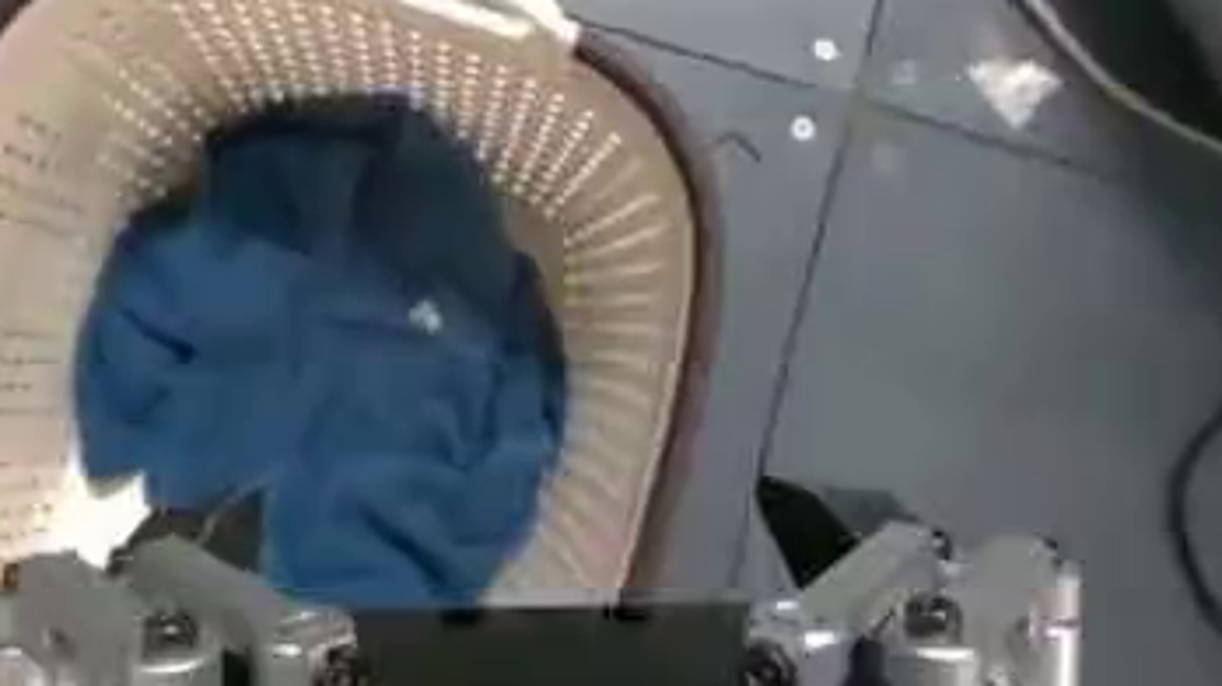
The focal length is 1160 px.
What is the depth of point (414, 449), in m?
0.46
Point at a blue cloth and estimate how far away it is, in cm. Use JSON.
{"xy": [316, 337], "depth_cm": 46.2}
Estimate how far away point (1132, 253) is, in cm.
47.0
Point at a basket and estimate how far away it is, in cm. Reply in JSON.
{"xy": [201, 19], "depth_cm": 39.6}
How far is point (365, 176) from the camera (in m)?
0.46
